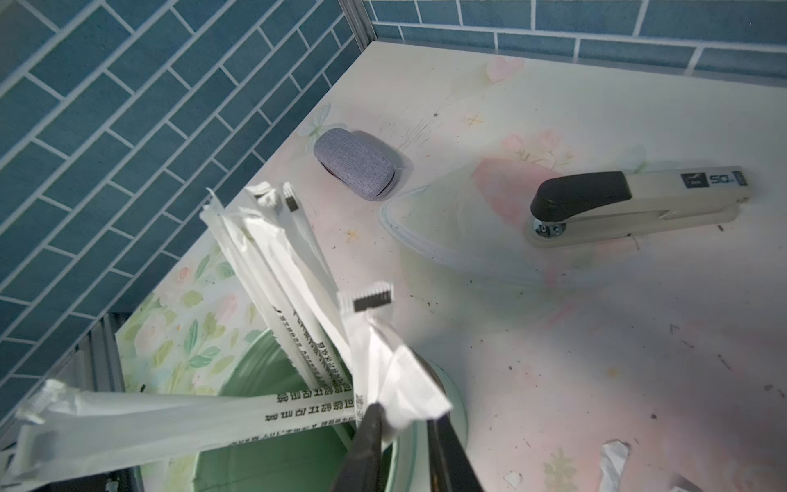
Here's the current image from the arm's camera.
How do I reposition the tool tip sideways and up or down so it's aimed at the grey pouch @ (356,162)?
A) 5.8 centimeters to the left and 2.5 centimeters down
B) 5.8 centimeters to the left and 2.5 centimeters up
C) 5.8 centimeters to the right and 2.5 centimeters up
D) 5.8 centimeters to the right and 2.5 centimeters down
B) 5.8 centimeters to the left and 2.5 centimeters up
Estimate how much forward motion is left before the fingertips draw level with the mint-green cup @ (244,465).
2.2 centimeters
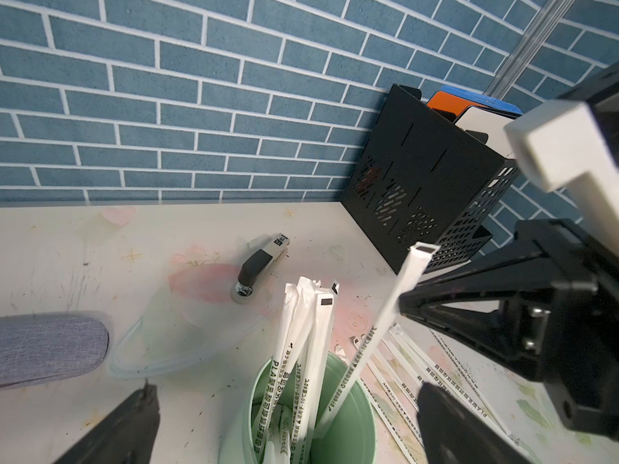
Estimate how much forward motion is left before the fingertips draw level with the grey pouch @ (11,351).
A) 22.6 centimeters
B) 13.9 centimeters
B) 13.9 centimeters
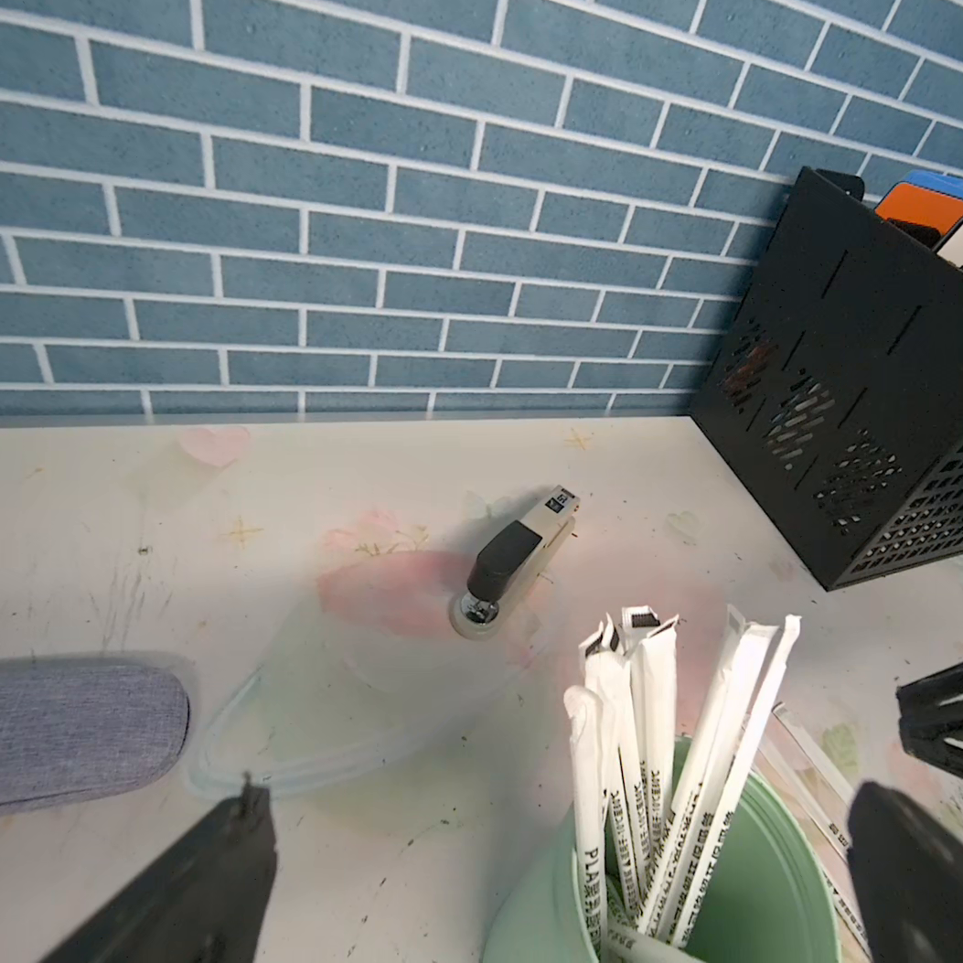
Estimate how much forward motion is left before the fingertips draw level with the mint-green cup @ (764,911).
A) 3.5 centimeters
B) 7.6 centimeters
B) 7.6 centimeters
